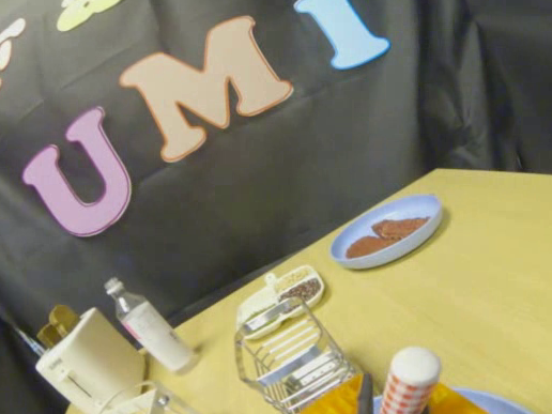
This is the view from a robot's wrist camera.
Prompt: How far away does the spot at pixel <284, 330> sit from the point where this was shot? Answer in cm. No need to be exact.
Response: That's 47 cm.

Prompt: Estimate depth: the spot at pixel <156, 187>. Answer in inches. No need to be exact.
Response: About 34 in from the camera.

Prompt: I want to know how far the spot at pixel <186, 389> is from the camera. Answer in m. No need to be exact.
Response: It's 0.46 m away.

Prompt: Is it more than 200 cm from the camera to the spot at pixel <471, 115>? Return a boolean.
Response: false

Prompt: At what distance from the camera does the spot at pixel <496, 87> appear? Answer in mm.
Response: Roughly 849 mm from the viewpoint.

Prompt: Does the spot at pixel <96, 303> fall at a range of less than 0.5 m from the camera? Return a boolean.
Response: false

